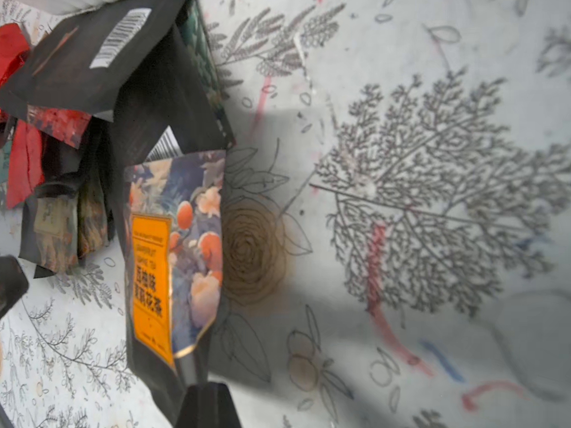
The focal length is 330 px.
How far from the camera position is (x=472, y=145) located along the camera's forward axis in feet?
0.321

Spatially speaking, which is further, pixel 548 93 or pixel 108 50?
pixel 108 50

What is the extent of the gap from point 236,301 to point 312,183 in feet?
0.165

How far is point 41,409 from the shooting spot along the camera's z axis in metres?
0.201

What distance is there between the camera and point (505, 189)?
94 mm

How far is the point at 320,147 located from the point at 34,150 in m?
0.152

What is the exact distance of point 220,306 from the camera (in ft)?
0.430

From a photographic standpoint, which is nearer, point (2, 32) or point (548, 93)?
point (548, 93)

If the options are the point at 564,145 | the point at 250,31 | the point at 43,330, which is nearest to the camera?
the point at 564,145

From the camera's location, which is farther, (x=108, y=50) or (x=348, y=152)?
(x=108, y=50)

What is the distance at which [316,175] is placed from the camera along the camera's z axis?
0.116 meters

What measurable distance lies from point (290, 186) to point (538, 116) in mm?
63

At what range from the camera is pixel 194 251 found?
0.309 feet

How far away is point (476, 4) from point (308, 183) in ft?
0.197

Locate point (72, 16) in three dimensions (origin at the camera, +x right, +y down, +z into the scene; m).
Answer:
(-0.137, -0.121, 0.190)

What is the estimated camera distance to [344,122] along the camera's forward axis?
0.371 ft

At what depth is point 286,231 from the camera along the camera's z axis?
0.393ft

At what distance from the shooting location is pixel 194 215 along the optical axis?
9.4 cm

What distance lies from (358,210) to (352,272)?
0.018m

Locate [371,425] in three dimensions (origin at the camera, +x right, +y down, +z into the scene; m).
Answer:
(0.023, 0.057, 0.104)

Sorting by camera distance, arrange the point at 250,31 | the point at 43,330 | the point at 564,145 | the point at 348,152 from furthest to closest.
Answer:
1. the point at 43,330
2. the point at 250,31
3. the point at 348,152
4. the point at 564,145

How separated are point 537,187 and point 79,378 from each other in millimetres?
223

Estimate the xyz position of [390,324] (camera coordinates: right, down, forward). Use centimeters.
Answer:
(2.8, 2.9, 10.4)
